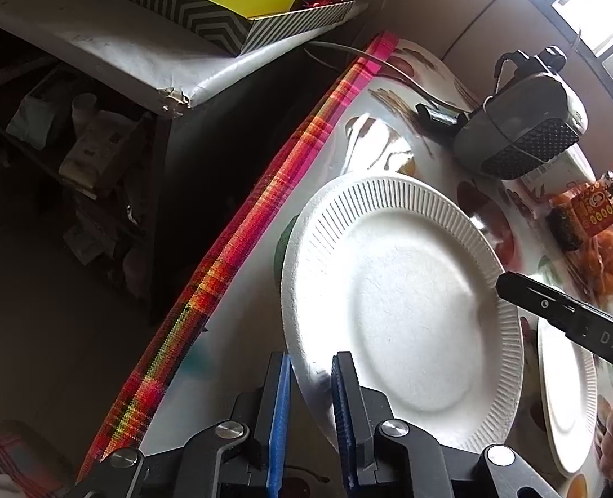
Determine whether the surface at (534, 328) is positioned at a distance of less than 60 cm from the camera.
yep

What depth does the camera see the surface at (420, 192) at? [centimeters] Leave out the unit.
19.9

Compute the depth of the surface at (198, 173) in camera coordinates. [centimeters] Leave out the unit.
38.4

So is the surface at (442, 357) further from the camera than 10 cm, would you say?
yep

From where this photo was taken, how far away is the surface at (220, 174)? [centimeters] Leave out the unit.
46.4

